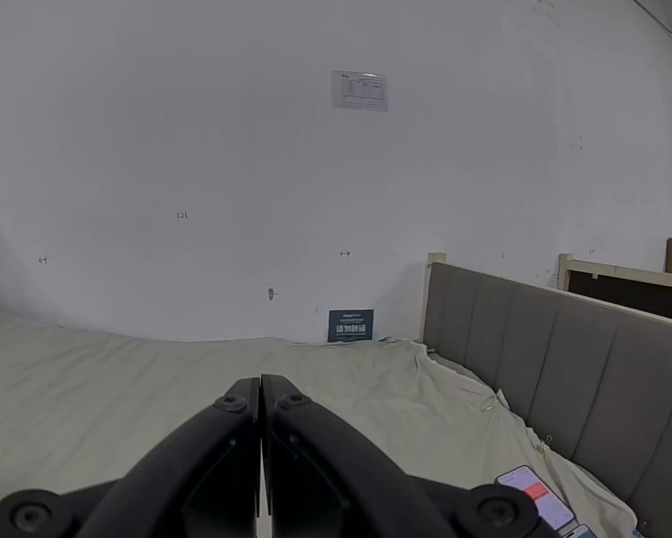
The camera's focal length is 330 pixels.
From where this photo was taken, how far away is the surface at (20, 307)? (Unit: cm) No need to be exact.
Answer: The depth is 96 centimetres.
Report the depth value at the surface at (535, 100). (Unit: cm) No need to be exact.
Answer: The depth is 124 centimetres.
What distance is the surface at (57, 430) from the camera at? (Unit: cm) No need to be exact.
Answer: Approximately 42 centimetres.
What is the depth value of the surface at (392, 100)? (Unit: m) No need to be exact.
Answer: That's 1.13 metres.
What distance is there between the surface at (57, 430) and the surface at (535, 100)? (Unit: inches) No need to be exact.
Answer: Around 78 inches, point to point.
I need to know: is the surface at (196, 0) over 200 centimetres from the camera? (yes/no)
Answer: no
